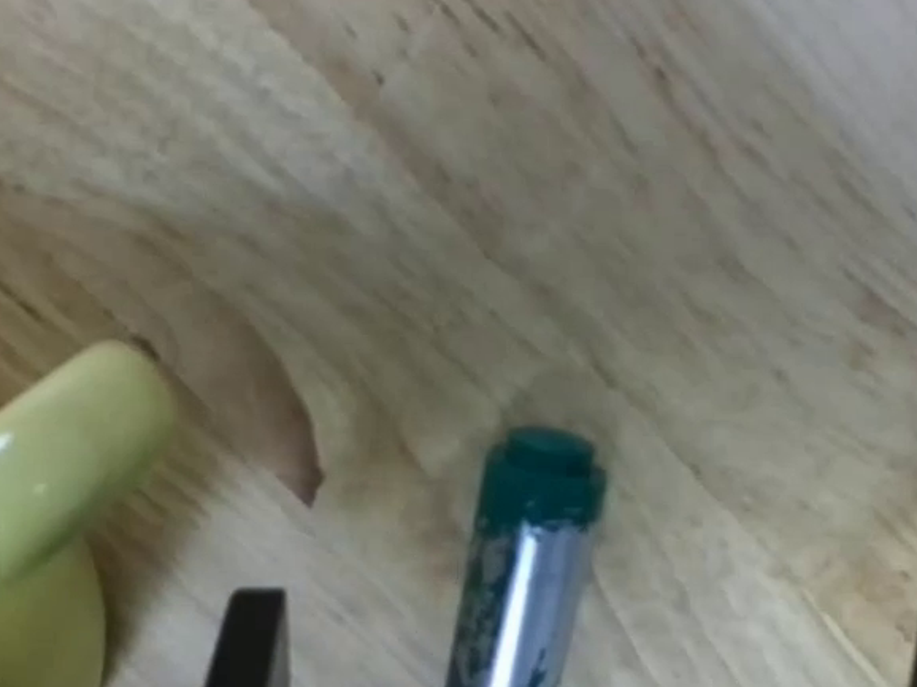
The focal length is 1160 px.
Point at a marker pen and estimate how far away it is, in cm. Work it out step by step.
Position in the image: (514, 667)
Endpoints: (455, 640), (563, 663)
Span in the image = sqrt((563 - 455)**2 + (663 - 640)**2) = 110 px
Real span ~ 1.8 cm
Depth = focal length * real span / span in the image = 1160 * 1.8 / 110 = 19.0 cm
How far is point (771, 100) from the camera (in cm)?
17.7
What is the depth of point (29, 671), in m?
0.160
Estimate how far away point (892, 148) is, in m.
0.179
